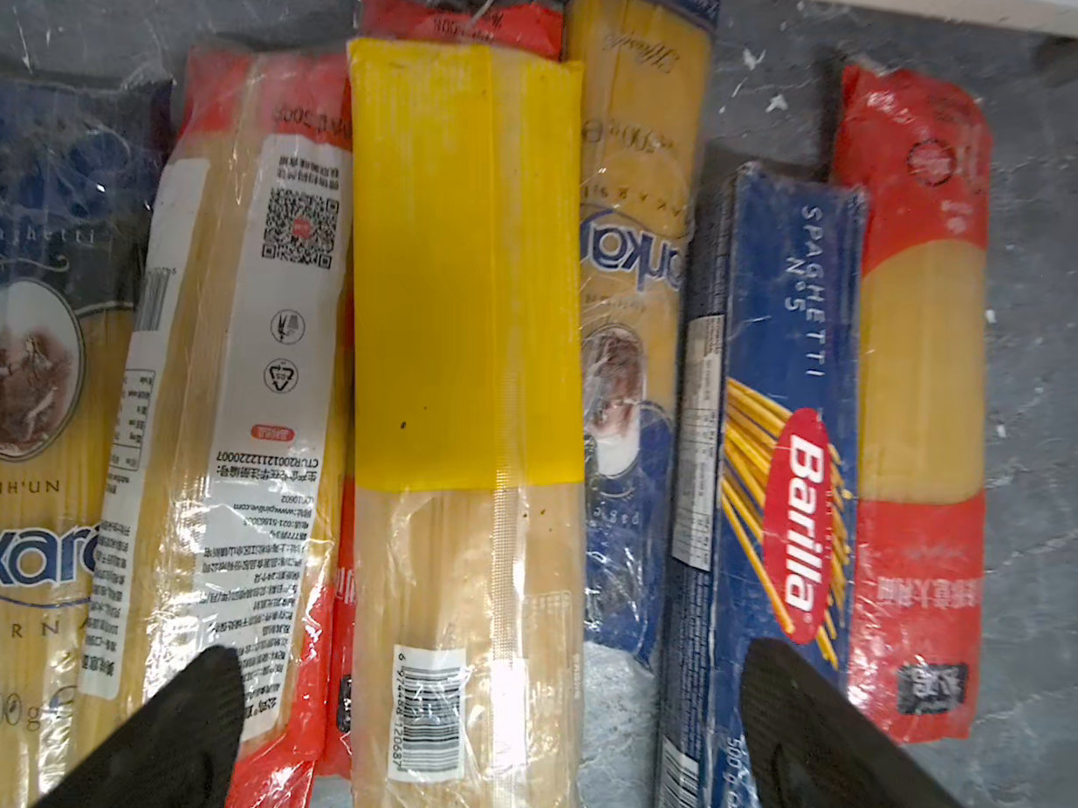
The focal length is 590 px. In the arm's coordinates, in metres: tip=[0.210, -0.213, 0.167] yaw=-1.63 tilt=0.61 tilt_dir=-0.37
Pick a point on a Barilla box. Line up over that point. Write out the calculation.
Barilla box: pixel (774, 490)
Where the gripper would land: (427, 559)
Error right in the picture ≈ 0.135 m
Error up in the picture ≈ 0.015 m
Picture right, in the arm's axes = (cos(yaw), sin(yaw)) = (cos(-1.63), sin(-1.63)) = (-0.059, -0.998)
Picture up, in the arm's axes = (-sin(yaw), cos(yaw)) = (0.998, -0.059)
Move = error right * picture right + error up * picture up = 0.135 * (-0.059, -0.998) + 0.015 * (0.998, -0.059) = (0.007, -0.136) m
Target = tip + move = (0.210, -0.213) + (0.007, -0.136) = (0.217, -0.349) m
Distance to move = sqrt(0.007^2 + (-0.136)^2) = 0.136 m
Lined up to begin with (within 0.02 m)? 0.136 >= 0.02, so no
